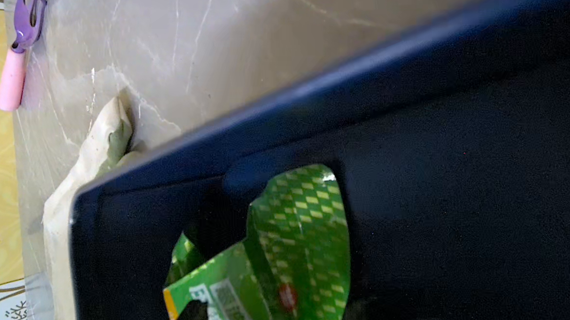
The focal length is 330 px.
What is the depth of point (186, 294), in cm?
10.1
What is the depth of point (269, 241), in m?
0.100
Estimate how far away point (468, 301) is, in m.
0.078
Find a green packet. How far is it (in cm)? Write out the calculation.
Position in the image: (272, 286)
Opposite edges: (164, 294), (347, 292)
Apparent size = sqrt((347 - 164)**2 + (294 - 292)**2) = 183 px
Real size ~ 5.7 cm
Depth = focal length * real size / apparent size = 330 * 5.7 / 183 = 10.3 cm
